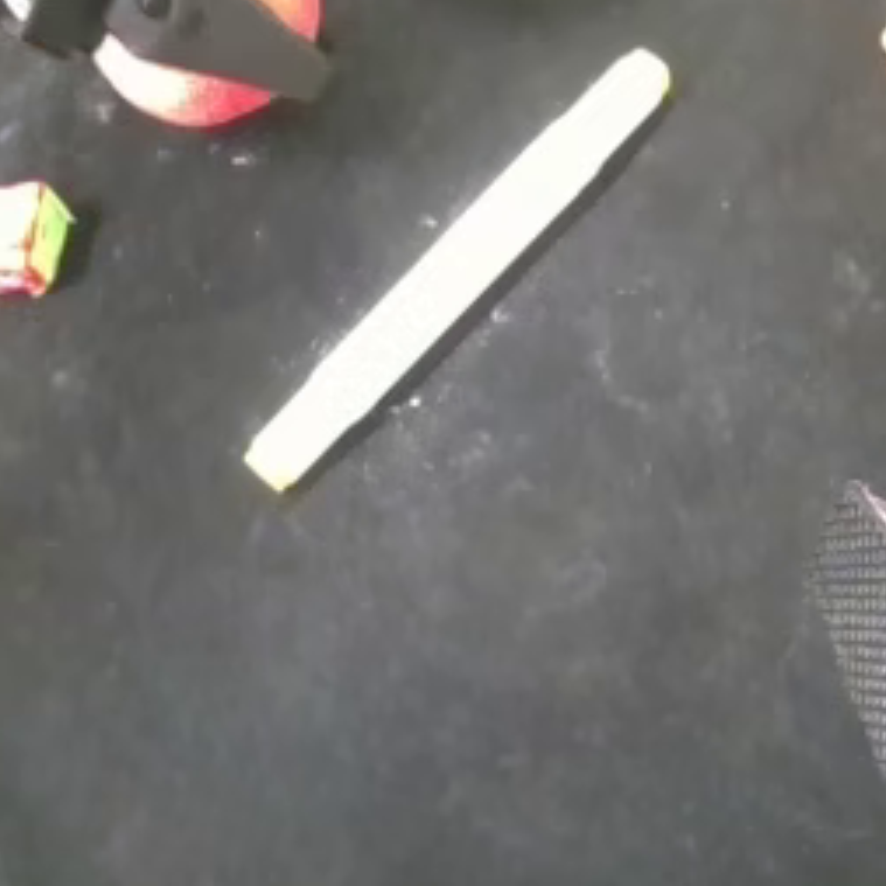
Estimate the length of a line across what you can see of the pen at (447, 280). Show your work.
Physical size: about 15.6 cm
Opposite edges: (259, 477), (660, 60)
Apparent size = sqrt((660 - 259)^2 + (477 - 60)^2) = 579 px
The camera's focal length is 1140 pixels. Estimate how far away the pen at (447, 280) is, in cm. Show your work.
Distance from the camera = focal length * physical size / apparent size = 1140 * 15.6 / 579 = 30.7 cm
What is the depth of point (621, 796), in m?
0.265
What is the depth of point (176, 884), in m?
0.294
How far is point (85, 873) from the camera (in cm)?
30.3
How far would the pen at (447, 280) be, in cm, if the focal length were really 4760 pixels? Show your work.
Distance from the camera = focal length * physical size / apparent size = 4760 * 15.6 / 579 = 128.2 cm
